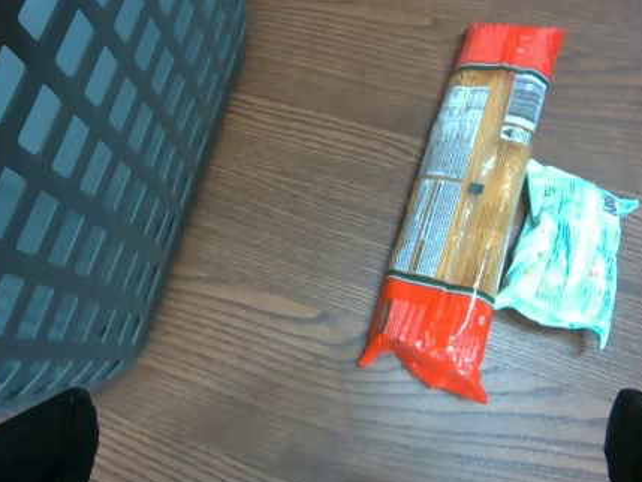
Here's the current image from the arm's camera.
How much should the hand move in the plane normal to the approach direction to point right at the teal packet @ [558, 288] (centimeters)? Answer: right 14.8 and down 10.1
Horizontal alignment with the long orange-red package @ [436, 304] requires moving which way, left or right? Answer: right
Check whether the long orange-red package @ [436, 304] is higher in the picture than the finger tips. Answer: yes
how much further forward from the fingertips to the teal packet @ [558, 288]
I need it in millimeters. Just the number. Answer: 217
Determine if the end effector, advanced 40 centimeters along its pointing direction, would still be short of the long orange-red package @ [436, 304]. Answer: no
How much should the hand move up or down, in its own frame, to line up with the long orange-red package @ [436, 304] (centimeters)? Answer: down 10.9
